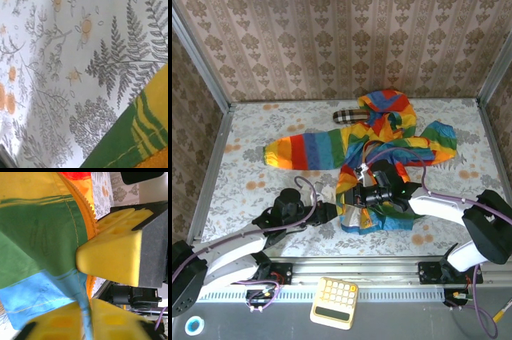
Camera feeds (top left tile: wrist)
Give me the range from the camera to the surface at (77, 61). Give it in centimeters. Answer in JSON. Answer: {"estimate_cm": 28.7}
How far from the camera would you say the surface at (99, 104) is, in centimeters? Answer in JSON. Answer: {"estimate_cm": 26.1}
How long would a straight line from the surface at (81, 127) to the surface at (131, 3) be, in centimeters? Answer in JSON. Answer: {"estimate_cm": 11.2}
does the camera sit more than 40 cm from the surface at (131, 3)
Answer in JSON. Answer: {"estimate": false}
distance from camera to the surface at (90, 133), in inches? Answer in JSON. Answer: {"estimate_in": 10.6}
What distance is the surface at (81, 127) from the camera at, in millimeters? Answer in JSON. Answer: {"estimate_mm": 282}
